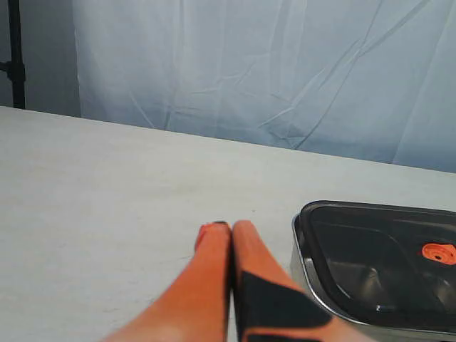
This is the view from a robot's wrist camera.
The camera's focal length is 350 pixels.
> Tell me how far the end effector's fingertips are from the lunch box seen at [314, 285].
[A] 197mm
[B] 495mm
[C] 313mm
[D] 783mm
A
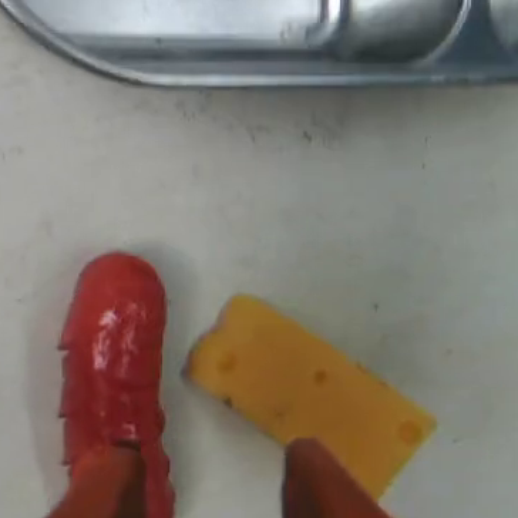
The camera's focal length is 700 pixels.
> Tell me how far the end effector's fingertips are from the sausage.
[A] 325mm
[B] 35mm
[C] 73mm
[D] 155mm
C
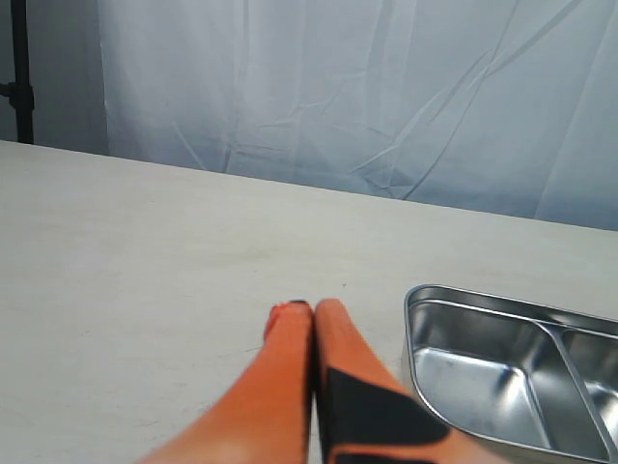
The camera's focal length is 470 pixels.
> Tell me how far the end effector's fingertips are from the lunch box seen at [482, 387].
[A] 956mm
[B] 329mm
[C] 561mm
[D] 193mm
B
